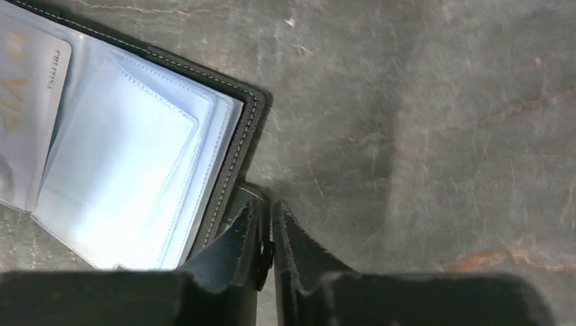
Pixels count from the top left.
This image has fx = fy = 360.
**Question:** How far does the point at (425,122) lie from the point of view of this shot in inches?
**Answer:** roughly 5.7 in

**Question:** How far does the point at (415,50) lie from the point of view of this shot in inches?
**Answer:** roughly 5.6 in

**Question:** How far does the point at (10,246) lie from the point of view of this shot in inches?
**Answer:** roughly 7.7 in

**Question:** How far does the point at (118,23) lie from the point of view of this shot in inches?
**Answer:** roughly 6.2 in

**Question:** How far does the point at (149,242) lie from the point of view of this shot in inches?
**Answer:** roughly 6.6 in

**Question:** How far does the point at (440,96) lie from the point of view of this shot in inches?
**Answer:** roughly 5.6 in

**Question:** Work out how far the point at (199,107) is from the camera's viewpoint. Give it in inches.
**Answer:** roughly 6.0 in

